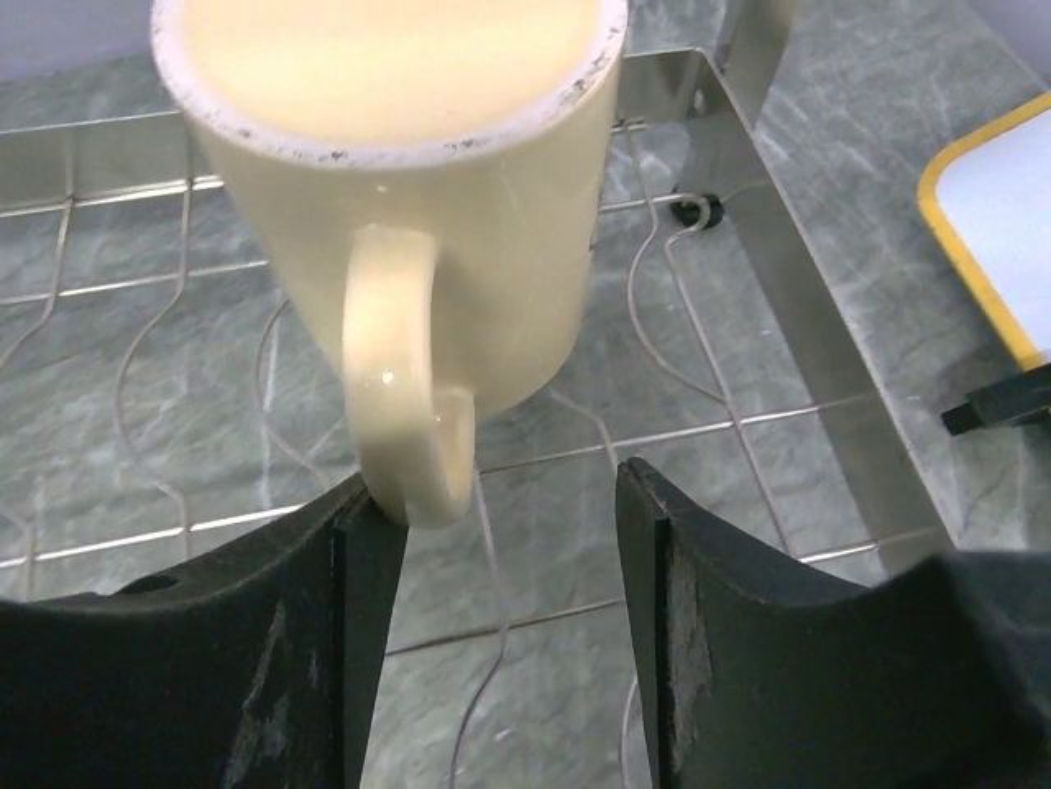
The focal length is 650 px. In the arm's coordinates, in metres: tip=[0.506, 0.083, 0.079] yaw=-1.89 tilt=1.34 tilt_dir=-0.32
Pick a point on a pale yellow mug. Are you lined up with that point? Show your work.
Pale yellow mug: at (396, 212)
Going straight down, the gripper lands at: (531, 536)
Gap right in the picture ≈ -0.019 m
Gap up in the picture ≈ 0.019 m
Picture right, in the arm's axes = (cos(yaw), sin(yaw)) = (cos(-1.89), sin(-1.89)) = (-0.314, -0.949)
Picture up, in the arm's axes = (-sin(yaw), cos(yaw)) = (0.949, -0.314)
Move = gap right × picture right + gap up × picture up = -0.019 × (-0.314, -0.949) + 0.019 × (0.949, -0.314) = (0.024, 0.012) m
Target = tip + move = (0.506, 0.083) + (0.024, 0.012) = (0.530, 0.095) m
Distance to move = √(0.024² + 0.012²) = 0.027 m
Lined up (within 0.02 m)? 0.027 ≥ 0.02, so no
